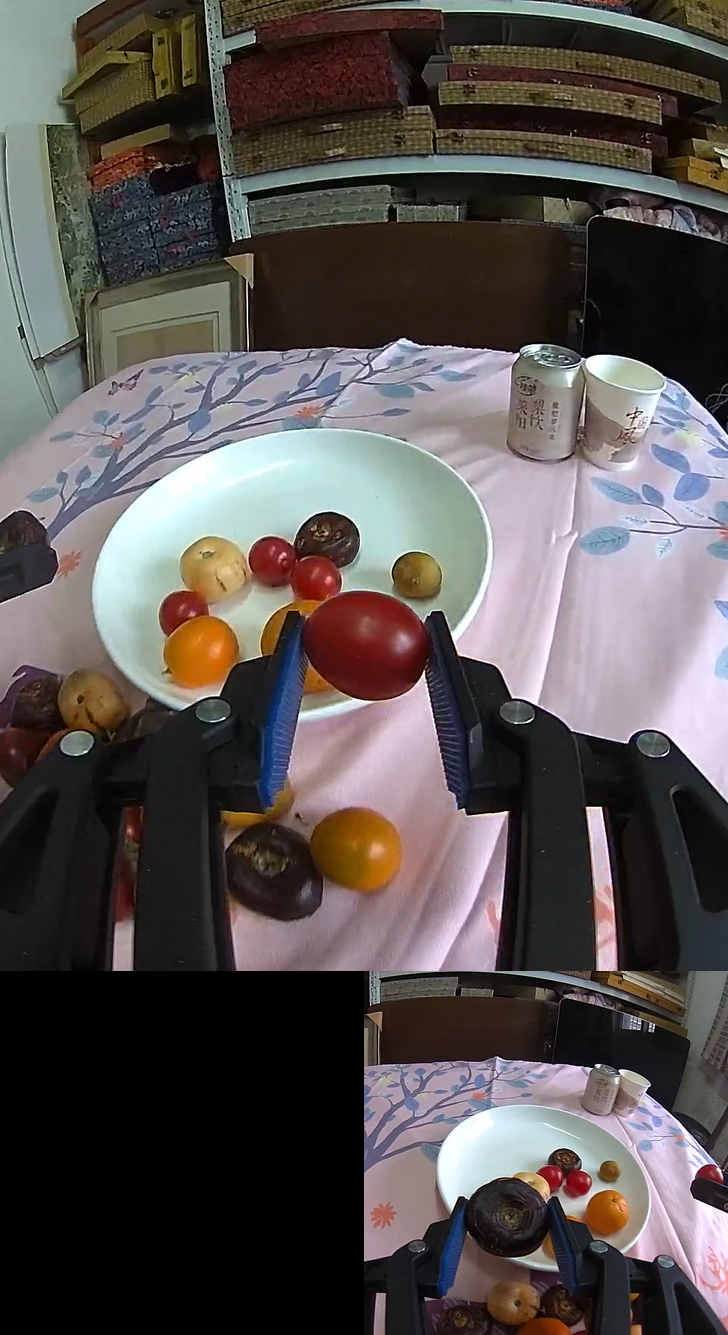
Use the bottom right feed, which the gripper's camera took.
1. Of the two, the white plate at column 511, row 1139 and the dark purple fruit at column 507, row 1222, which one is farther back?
the white plate
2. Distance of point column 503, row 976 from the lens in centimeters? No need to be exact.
93 cm
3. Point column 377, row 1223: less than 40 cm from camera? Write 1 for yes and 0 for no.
1
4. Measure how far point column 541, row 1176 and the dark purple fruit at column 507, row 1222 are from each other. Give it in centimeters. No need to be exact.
15 cm
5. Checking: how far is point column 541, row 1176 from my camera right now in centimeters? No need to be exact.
26 cm
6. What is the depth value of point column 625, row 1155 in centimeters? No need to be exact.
32 cm
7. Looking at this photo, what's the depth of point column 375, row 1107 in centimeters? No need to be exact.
32 cm
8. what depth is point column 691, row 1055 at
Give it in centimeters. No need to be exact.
129 cm
